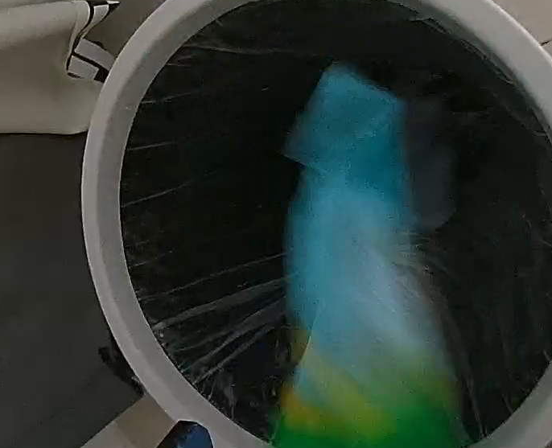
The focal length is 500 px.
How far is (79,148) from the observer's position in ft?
1.784

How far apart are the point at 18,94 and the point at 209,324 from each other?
0.331 metres

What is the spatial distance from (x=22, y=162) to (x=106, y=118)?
32.0cm

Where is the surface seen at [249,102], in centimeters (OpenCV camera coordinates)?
(-1.6, -6.5, 26.3)

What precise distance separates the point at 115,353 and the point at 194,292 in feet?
1.007

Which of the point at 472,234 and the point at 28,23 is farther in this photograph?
the point at 28,23

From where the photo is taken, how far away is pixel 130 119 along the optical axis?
0.776ft

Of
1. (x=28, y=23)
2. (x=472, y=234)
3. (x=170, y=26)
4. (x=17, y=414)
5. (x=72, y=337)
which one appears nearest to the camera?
(x=170, y=26)

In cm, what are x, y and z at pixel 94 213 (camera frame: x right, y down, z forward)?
(-9.6, -0.7, 24.7)

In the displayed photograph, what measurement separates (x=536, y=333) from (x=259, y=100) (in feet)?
0.594

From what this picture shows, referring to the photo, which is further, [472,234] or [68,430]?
[68,430]

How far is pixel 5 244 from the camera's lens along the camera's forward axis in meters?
0.453

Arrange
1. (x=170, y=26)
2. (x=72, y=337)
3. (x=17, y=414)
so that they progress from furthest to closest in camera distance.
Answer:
(x=72, y=337)
(x=17, y=414)
(x=170, y=26)

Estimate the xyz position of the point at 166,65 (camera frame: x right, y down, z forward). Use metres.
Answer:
(-0.054, -0.073, 0.221)

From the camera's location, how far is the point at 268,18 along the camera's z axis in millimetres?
207

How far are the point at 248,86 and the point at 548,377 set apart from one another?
0.197 metres

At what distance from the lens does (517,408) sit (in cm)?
17.2

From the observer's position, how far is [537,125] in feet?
0.470

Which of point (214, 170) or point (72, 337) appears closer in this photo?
point (214, 170)

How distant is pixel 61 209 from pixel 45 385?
184mm

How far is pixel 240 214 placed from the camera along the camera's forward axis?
300 millimetres

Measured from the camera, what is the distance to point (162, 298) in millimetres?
278

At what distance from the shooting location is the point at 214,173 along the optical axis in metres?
0.289
